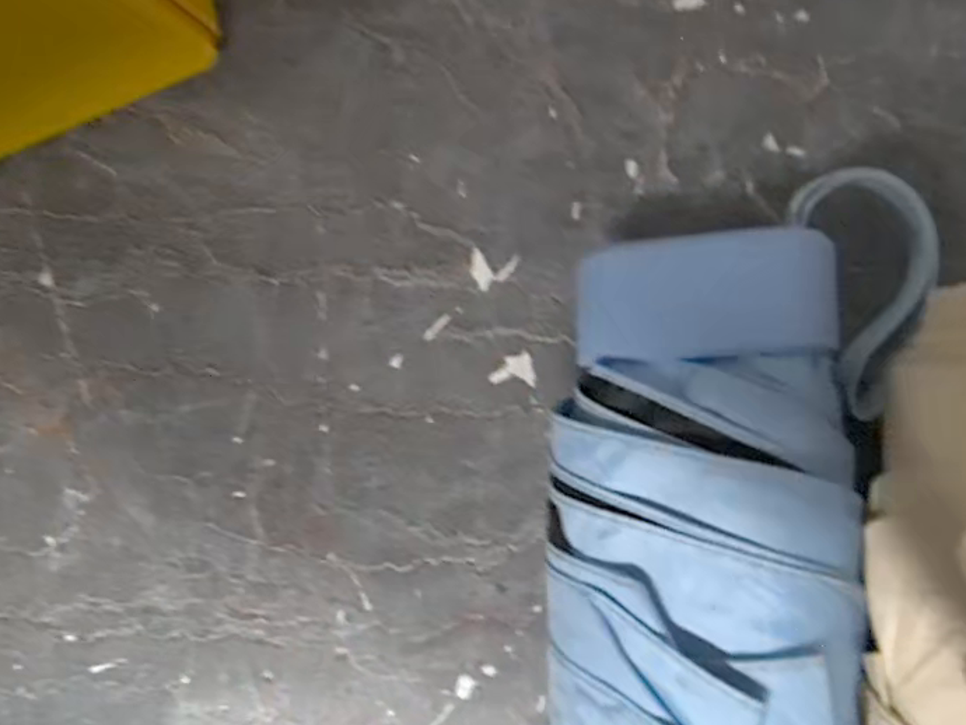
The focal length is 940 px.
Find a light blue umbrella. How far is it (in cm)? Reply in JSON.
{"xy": [703, 465], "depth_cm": 18.2}
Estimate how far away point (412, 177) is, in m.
0.24
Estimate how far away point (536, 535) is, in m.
0.23
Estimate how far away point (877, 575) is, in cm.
17.4
